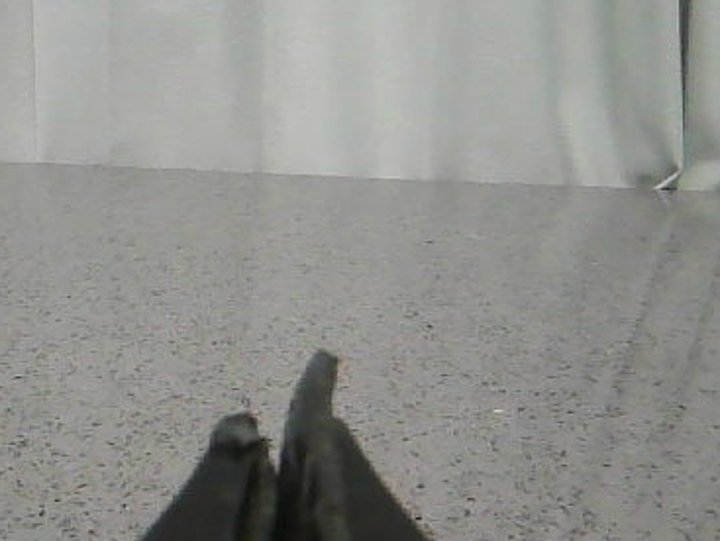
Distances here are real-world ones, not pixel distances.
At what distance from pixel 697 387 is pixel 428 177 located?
407 mm

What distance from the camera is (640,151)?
803 mm

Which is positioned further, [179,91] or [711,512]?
[179,91]

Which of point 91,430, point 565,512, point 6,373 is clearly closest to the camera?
point 565,512

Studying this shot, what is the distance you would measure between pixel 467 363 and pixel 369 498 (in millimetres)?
347

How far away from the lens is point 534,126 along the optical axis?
0.794m

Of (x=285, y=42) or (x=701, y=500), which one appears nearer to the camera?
(x=701, y=500)

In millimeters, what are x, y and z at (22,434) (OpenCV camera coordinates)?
(-125, 61, 349)

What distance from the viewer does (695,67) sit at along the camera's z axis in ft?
2.565

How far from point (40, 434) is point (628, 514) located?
0.684 ft

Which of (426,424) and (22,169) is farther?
(22,169)

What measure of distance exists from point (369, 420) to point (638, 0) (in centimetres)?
50.8

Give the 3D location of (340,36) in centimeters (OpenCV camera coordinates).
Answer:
(-1.6, -18.6, 76.4)

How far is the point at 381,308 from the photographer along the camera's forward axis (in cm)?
50.2

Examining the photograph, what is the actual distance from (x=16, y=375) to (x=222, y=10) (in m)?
0.435

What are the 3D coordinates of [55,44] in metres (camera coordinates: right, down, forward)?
(-0.241, -0.180, 0.749)

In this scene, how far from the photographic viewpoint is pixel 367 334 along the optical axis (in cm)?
46.8

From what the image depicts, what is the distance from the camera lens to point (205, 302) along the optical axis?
49.6cm

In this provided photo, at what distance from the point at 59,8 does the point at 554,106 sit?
0.400m

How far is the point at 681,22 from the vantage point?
30.23 inches

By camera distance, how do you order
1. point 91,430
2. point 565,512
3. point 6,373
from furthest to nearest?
1. point 6,373
2. point 91,430
3. point 565,512

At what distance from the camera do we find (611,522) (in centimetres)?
32.1

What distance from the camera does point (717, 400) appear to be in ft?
1.370
